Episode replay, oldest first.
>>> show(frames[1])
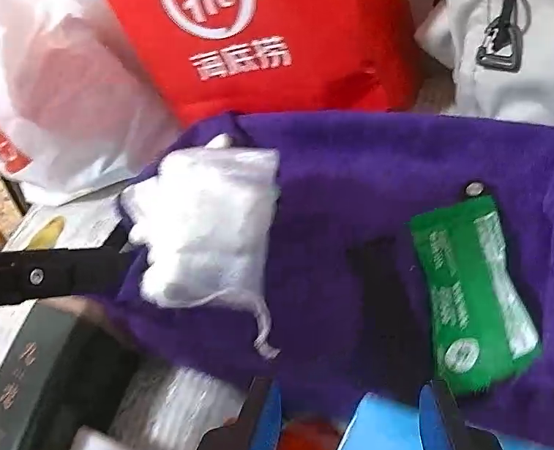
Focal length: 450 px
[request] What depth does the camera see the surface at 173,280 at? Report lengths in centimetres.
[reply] About 30.2cm.
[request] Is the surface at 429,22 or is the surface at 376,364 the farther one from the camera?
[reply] Looks like the surface at 429,22.
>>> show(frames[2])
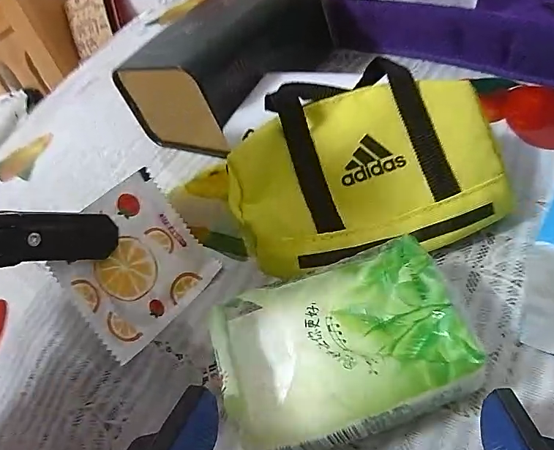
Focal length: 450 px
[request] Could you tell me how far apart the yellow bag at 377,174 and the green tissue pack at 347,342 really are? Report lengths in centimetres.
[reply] I'd say 7.1cm.
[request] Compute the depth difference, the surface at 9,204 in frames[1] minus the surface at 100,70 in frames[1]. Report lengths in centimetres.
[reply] About 41.4cm further away.
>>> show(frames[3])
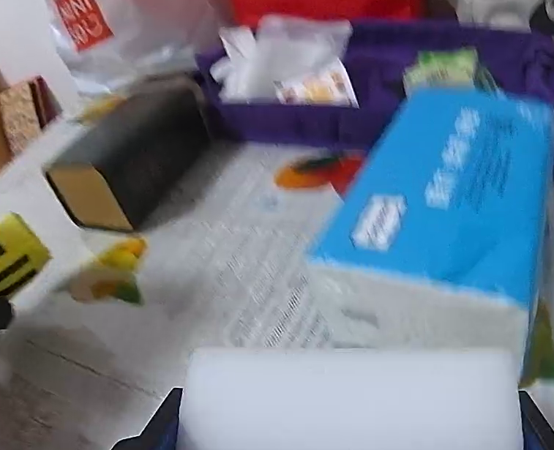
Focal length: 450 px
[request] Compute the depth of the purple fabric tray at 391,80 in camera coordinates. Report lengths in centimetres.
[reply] Close to 39.4cm.
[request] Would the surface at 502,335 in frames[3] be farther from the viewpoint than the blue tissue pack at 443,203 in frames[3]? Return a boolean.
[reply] false
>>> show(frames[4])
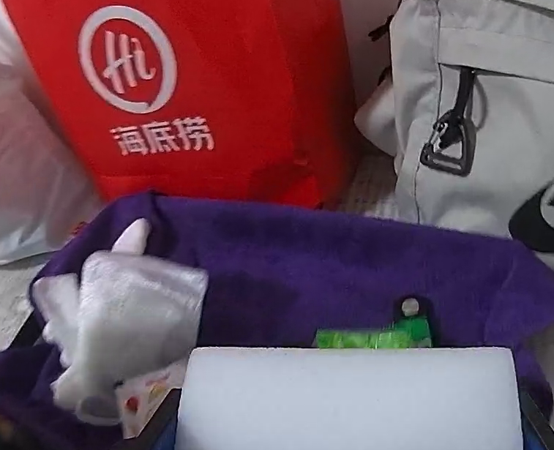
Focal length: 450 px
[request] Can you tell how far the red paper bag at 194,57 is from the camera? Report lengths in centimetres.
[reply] Maybe 26.9cm.
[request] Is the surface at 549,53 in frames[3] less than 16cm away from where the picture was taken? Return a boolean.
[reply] false
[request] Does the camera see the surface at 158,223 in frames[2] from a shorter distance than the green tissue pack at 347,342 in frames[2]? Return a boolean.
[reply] false
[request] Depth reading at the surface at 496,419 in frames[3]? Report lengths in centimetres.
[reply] Its depth is about 8.3cm.
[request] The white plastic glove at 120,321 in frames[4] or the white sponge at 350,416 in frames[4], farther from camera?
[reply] That's the white plastic glove.
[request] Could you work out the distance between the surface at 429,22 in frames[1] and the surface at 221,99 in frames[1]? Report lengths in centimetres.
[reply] I get 19.7cm.
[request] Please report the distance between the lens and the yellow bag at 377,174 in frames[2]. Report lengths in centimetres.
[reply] It's about 16.9cm away.
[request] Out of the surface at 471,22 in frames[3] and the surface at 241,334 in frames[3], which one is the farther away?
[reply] I think the surface at 471,22 in frames[3].
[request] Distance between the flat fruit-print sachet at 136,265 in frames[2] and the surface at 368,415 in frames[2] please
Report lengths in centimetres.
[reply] Somewhere around 11.7cm.
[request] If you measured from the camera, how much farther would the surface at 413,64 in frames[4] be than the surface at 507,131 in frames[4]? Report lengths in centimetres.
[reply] 4.1cm farther.
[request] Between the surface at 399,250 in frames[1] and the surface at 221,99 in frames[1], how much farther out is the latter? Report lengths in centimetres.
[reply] 13.6cm.
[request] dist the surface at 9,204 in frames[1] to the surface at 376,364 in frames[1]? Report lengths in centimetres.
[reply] roughly 88.3cm
